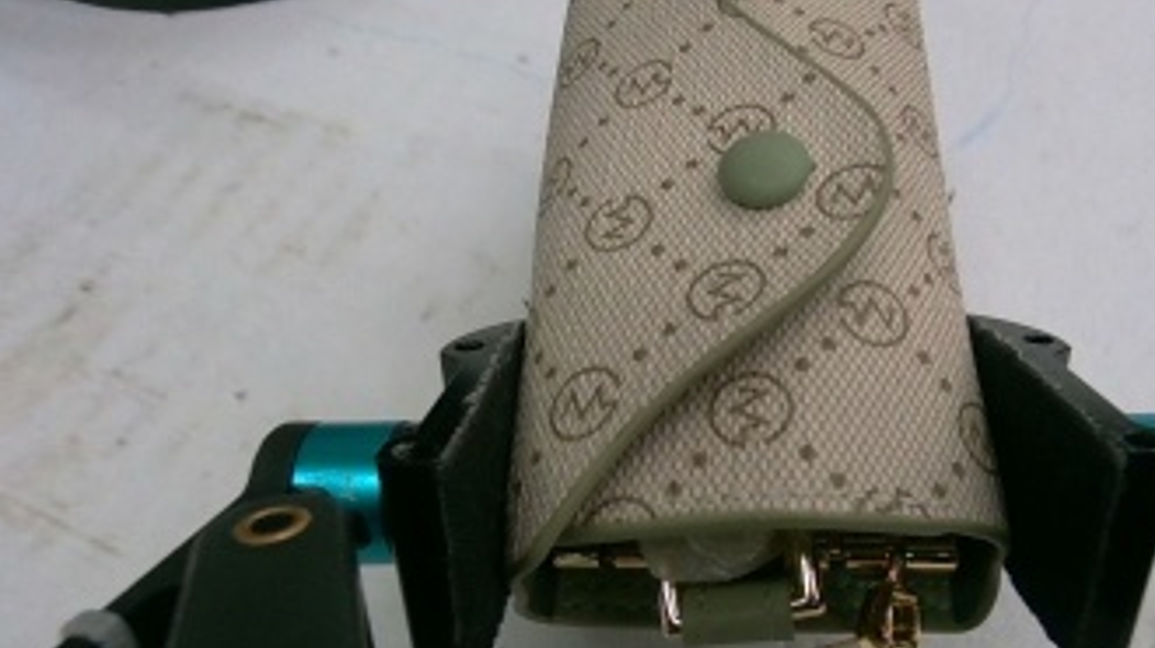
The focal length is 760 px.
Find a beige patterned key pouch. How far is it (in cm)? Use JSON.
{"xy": [750, 425], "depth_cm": 8.3}
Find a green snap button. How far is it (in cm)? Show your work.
Pixel: (764, 166)
Edges: (733, 201), (797, 137)
Size in pixels = √((797 - 733)² + (201 - 137)²) = 91 px
True size ≈ 1.2 cm
Depth = focal length × true size / size in pixels = 760 × 1.2 / 91 = 10.0 cm
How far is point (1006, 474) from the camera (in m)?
0.092
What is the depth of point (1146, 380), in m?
0.140
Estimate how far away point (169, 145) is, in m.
0.177
